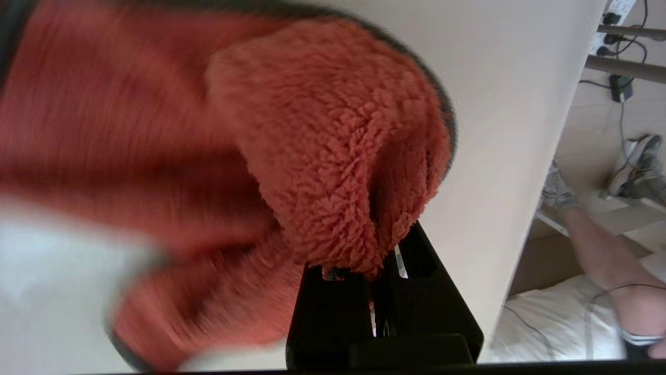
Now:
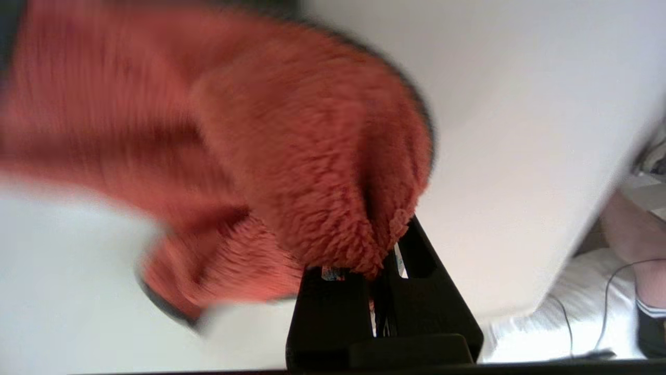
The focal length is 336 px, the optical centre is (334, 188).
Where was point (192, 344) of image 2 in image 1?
out of view
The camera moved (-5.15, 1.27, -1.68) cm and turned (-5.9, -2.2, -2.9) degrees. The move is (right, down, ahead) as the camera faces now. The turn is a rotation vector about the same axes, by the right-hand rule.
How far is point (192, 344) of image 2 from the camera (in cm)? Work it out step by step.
In image 1: out of view, so can't triangulate
Depth ≈ 20.8 cm
